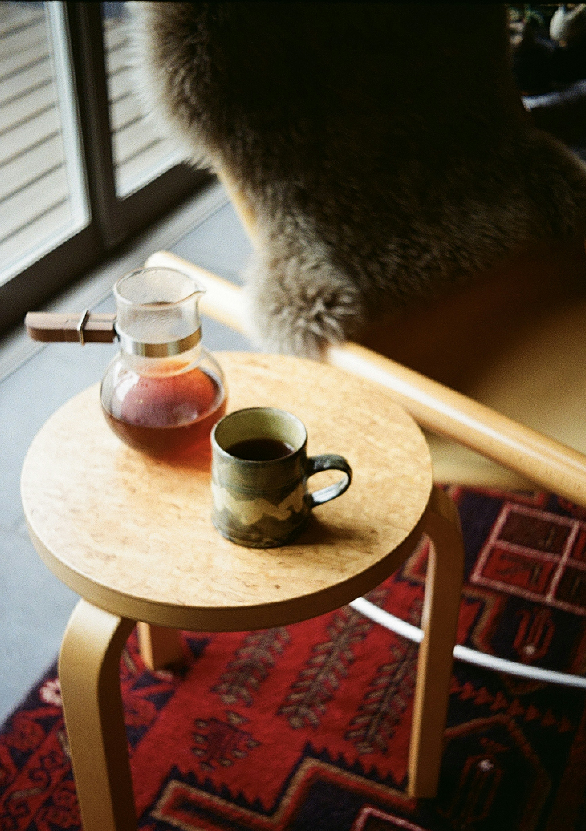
From the viewpoint of this photo, the spot at 271,205 is one hundred thirty-five centimetres away.
In camera coordinates, the ceramic mug near 266,477 has a depth of ninety-eight centimetres.
The direct distance between the wooden stool top near 171,525 and the glass teapot near 154,366 works out to thirteen centimetres.
The wooden stool top near 171,525 sits one hundred five centimetres from the camera.
Of the glass teapot near 154,366 and the spot at 574,192, the one sitting further away is the spot at 574,192.
The photo places the wooden carafe handle near 71,327 at a depth of one hundred seven centimetres.
As the crow flies, the ceramic mug near 266,477 to the wooden carafe handle near 71,327 is twenty-three centimetres.
